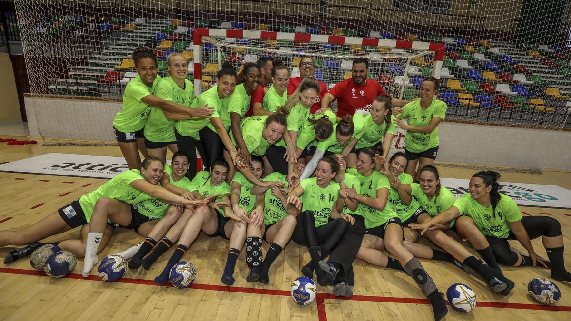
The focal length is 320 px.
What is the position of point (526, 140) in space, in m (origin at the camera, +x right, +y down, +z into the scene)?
(6.55, -0.54, 8.68)

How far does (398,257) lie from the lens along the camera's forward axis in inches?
124

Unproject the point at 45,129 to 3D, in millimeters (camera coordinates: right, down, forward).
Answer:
(-6594, -850, 8789)

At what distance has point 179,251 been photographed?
3.04 meters

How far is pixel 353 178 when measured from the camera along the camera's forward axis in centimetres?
366

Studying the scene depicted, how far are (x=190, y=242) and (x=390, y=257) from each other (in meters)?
2.09

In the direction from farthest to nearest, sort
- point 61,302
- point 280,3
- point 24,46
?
point 280,3 → point 24,46 → point 61,302

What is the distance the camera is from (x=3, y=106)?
35.2 ft

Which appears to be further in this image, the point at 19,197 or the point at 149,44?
the point at 149,44

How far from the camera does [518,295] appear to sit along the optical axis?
3076mm

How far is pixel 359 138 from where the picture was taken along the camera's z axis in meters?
4.16

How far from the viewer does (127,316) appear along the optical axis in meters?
2.49

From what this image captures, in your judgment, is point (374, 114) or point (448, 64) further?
point (448, 64)

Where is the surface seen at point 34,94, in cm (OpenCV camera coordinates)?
(-637, -167, 813)

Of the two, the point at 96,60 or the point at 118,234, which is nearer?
the point at 118,234

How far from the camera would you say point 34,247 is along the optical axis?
10.5ft

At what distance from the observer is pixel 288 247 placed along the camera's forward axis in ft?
12.5

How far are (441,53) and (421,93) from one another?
61.4 inches

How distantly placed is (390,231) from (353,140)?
123 centimetres

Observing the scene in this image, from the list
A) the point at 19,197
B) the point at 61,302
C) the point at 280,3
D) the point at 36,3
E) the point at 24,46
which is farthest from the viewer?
the point at 280,3

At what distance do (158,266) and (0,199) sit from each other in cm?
314

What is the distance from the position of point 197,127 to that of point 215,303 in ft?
7.24

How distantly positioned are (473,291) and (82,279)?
3560 millimetres
